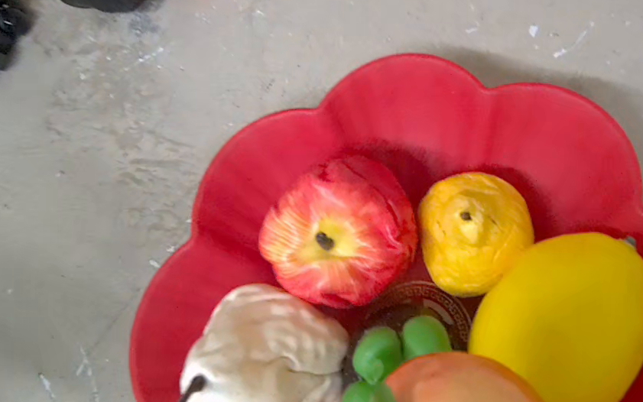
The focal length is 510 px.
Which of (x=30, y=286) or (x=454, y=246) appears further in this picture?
(x=30, y=286)

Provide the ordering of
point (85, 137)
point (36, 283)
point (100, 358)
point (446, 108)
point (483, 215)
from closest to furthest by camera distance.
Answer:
point (483, 215) → point (446, 108) → point (100, 358) → point (36, 283) → point (85, 137)

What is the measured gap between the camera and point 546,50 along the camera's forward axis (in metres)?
0.288

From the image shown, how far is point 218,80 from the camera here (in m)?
0.368

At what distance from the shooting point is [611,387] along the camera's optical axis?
179mm

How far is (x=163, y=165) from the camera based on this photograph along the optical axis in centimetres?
35.9

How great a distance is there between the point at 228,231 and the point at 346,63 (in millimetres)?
130

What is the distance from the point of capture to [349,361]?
22.6 cm

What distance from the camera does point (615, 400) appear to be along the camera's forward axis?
183 millimetres

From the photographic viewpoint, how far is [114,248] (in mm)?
351

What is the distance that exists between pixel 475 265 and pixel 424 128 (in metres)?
0.078

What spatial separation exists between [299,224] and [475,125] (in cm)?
10.1

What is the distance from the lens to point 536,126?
0.234 meters

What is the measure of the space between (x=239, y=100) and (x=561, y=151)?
0.212 m

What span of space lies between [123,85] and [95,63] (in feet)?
0.116

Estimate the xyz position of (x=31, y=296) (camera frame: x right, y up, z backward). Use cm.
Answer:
(-17.9, -5.7, -36.1)

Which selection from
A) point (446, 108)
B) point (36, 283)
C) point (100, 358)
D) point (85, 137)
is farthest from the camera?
point (85, 137)

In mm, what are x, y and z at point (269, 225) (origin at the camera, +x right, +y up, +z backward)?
(-20, -10, -231)

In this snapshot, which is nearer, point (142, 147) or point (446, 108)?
point (446, 108)

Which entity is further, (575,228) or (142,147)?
(142,147)

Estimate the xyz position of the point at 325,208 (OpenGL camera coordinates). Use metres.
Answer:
(0.004, -0.003, -0.221)

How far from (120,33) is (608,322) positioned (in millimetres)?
384

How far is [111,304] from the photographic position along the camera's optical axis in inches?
13.27
